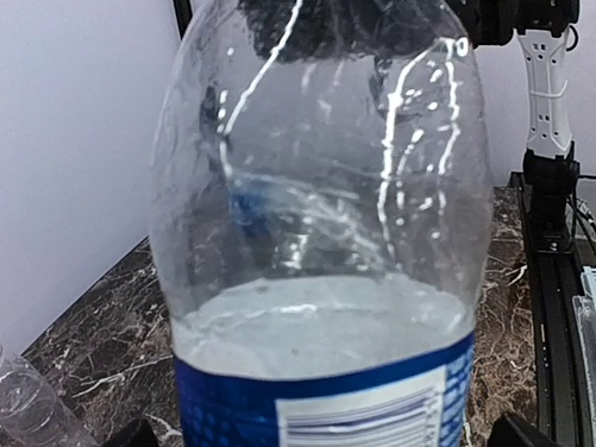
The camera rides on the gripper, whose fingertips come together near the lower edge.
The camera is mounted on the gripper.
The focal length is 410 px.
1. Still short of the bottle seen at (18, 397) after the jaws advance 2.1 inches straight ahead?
Yes
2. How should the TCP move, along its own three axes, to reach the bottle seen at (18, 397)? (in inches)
Left 10 inches, then down 6 inches, then forward 4 inches
